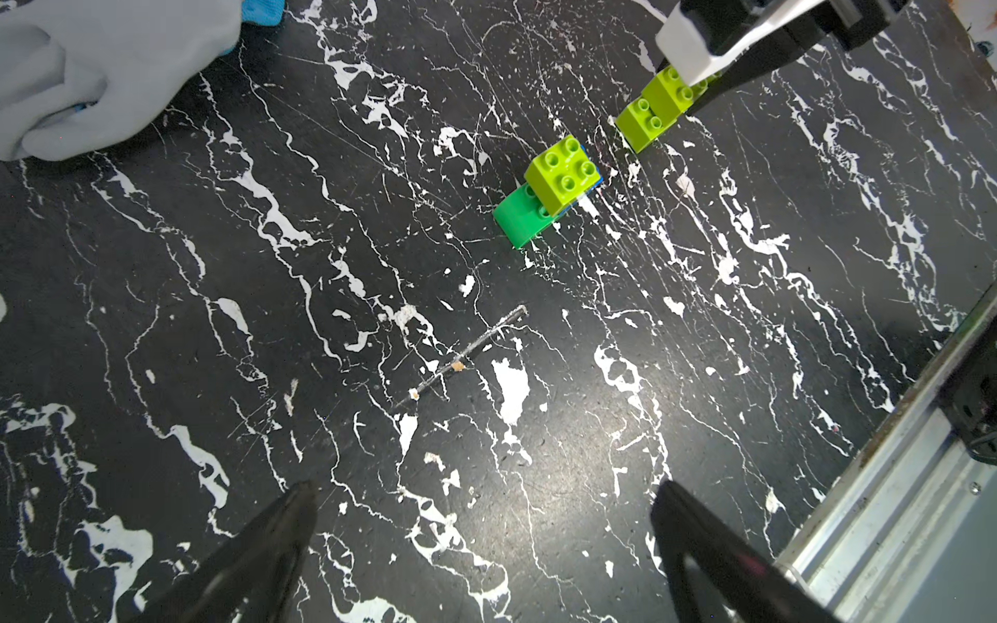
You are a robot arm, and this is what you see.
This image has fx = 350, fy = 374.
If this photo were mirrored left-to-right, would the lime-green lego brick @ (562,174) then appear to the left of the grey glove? Yes.
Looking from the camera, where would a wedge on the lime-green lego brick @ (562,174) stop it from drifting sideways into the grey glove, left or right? Left.
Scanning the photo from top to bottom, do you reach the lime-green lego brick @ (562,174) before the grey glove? No.
